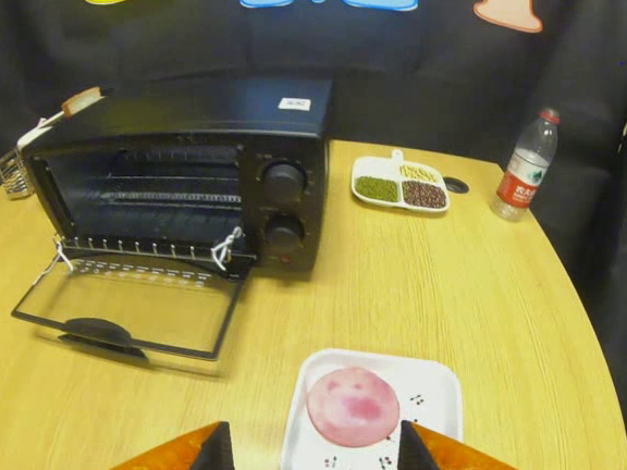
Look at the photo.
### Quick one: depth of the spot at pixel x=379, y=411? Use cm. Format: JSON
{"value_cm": 27.2}

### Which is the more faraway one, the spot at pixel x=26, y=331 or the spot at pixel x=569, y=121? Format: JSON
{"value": "spot at pixel x=569, y=121"}

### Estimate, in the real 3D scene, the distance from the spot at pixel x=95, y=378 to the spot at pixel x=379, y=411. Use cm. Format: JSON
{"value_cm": 28.5}

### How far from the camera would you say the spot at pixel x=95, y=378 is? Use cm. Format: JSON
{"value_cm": 28.5}

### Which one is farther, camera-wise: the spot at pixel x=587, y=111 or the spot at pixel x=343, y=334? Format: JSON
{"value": "spot at pixel x=587, y=111"}

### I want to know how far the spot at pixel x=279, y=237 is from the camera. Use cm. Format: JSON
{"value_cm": 34.7}

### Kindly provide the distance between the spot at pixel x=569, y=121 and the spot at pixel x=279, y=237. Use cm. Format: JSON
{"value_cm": 78.4}

